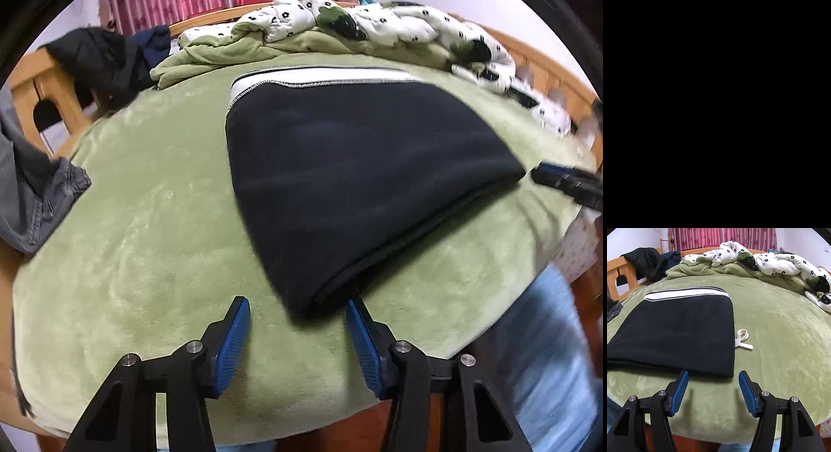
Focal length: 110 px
The camera depth at the green plush blanket @ <780, 348> is 19.9 cm.
The green plush blanket @ <780, 348> lies at a distance from the black fleece pants @ <675, 335> of about 20.9 cm.
The white flat drawstring @ <742, 340> appears at a camera distance of 21.3 cm.
The black fleece pants @ <675, 335> lie at roughly 17.1 cm from the camera.
Between the spot at <739, 259> and the spot at <767, 326>, the one closer to the camera is the spot at <767, 326>.
Looking at the spot at <686, 345> and the spot at <685, 268>, the camera sits closer to the spot at <686, 345>.
Of the spot at <785, 392> and the spot at <796, 370>, the one in front from the camera's view is the spot at <785, 392>.
